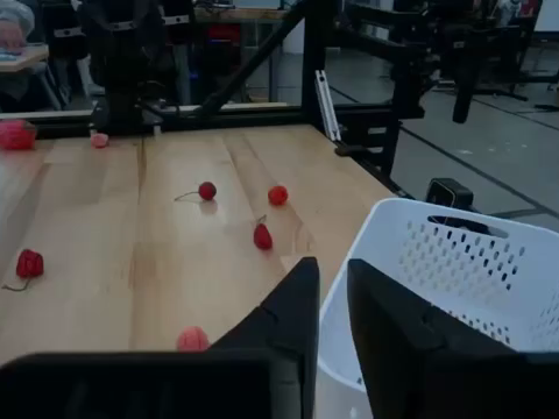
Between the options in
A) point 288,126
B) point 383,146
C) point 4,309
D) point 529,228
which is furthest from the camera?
point 383,146

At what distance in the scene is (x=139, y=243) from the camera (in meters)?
0.404

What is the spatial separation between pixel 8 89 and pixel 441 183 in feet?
8.466

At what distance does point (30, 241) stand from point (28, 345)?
153 mm

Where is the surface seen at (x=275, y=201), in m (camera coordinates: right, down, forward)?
(-0.005, -0.010, 0.479)

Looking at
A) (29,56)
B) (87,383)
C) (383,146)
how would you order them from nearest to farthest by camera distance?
(87,383) < (383,146) < (29,56)

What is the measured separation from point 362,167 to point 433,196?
0.180 metres

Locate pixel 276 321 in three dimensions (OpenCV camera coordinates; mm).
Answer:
(0, 20, 68)

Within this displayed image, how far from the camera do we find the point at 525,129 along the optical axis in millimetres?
3870

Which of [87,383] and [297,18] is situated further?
[297,18]

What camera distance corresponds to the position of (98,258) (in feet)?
1.242

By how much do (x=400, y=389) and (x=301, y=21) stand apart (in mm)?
802

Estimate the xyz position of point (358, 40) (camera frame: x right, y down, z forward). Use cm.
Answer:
(16.5, -35.5, 78.3)

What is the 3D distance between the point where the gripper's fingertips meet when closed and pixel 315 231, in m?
0.323

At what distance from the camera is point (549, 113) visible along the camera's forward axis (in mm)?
4518

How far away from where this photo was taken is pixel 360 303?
9.0 cm

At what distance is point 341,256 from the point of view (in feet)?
1.275

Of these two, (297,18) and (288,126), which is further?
(288,126)

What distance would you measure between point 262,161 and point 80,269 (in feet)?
1.067

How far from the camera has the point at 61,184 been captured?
0.523 metres

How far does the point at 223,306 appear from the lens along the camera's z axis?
0.324m

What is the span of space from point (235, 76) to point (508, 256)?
1.930 ft

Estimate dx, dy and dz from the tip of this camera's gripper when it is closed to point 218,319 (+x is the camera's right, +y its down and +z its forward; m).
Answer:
(-0.065, 0.070, 0.203)

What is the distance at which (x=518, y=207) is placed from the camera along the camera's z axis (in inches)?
91.25

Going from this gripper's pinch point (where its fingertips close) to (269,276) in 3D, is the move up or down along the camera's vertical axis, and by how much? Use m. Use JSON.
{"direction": "down", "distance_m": 0.044}

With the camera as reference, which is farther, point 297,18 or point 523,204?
point 523,204

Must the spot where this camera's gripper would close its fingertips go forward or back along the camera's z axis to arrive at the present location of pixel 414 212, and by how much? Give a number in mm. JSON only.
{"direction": "forward", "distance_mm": 211}
